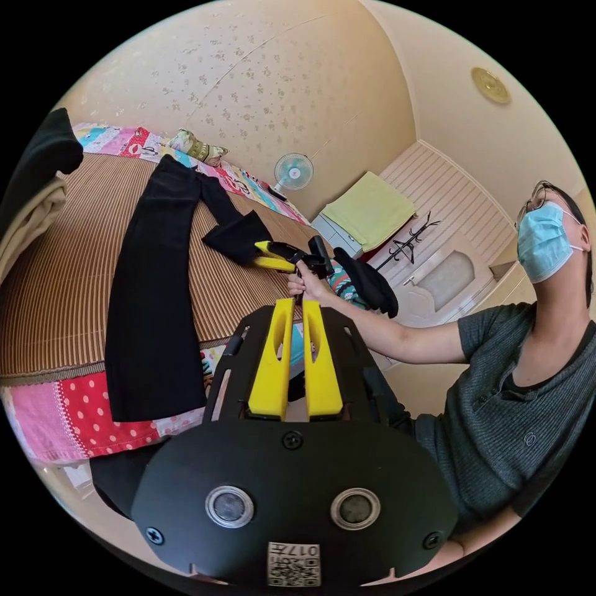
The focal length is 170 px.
Operator: Depth estimate for the spot at pixel x=370, y=205, please. Answer in mm. Roughly is fine.
Robot: 2051 mm.
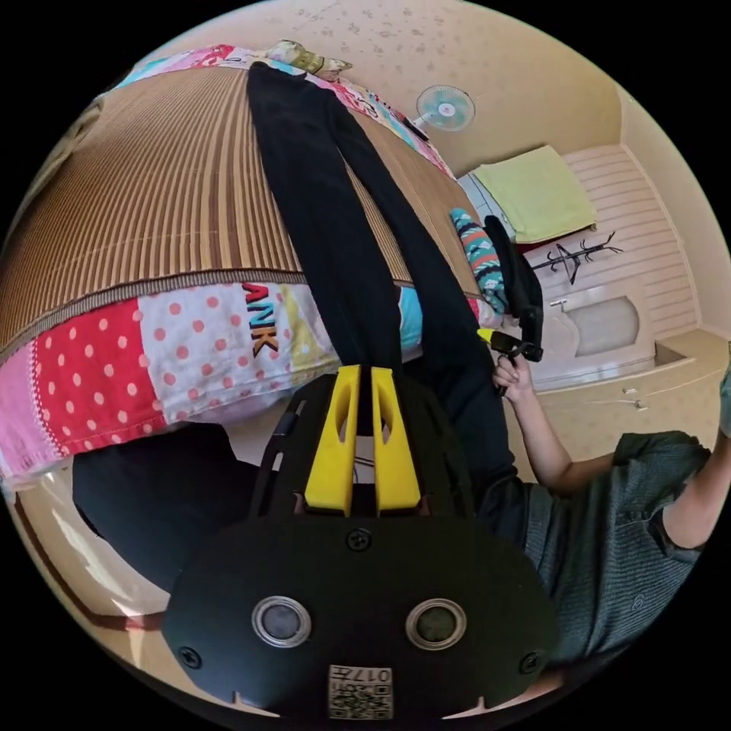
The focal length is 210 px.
Operator: Depth estimate for the spot at pixel x=536, y=269, please. Answer in mm. Roughly is fine.
Robot: 1720 mm.
